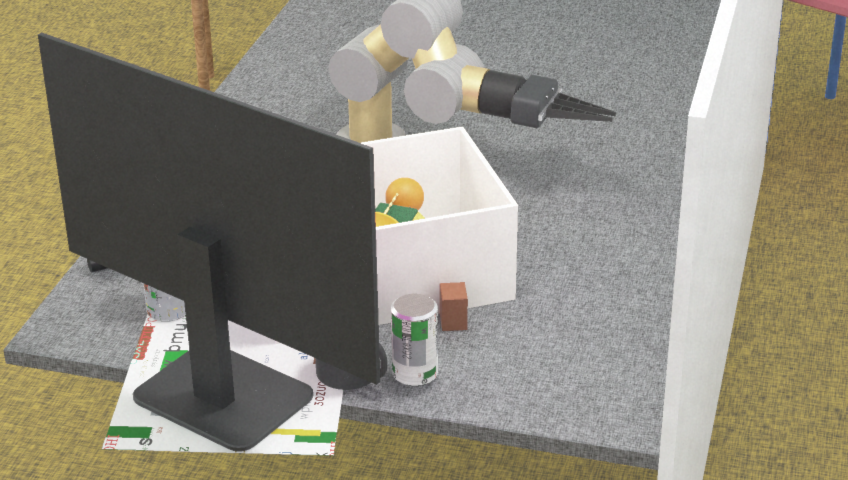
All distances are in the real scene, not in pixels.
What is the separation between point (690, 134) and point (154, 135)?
706 mm

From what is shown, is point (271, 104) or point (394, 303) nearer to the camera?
point (394, 303)

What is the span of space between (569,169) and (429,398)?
0.696 metres

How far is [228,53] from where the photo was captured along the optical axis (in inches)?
186.31

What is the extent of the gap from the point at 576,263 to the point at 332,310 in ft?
2.095

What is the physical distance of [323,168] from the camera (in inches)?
79.67

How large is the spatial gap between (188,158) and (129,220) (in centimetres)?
18.8

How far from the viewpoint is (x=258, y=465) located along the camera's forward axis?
3197mm

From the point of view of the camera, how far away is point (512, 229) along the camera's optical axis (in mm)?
2500

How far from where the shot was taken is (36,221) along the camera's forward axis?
396.6cm

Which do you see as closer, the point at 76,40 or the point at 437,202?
the point at 437,202

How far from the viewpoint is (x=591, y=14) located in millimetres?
3460

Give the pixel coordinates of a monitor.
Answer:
[218, 232]

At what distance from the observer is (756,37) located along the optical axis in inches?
114.43

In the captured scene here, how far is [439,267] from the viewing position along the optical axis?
2495 mm

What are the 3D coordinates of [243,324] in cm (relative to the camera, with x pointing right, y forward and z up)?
(-24.6, 225.8, -11.5)

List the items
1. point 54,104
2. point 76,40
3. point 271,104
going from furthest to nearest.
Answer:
point 76,40 > point 271,104 > point 54,104

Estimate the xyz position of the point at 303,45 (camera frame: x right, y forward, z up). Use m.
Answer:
(-0.243, 3.347, 0.392)

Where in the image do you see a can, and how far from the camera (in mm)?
(414, 339), 2338 mm
